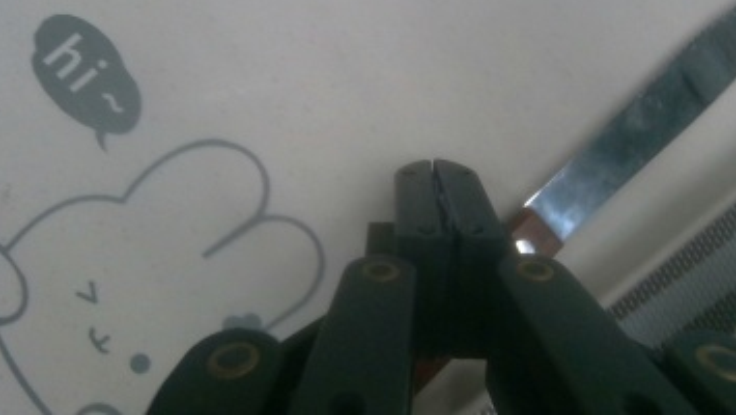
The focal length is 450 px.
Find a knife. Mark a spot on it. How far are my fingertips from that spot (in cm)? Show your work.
Where the fingertips would meet: at (426, 200), depth: about 11.2 cm
Knife: at (668, 113), depth: about 12.1 cm
Ahead = object depth - fingertip depth = 12.1 - 11.2 = 0.9 cm
Right of the fingertips: about 6.7 cm
Down from the fingertips: about -2.3 cm
Straight-line distance = sqrt(ahead^2 + right^2 + down^2) = sqrt(0.9^2 + 6.7^2 + (-2.3)^2) = 7.1 cm
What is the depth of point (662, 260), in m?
0.099
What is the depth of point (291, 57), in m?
0.113
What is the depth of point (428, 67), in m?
0.116
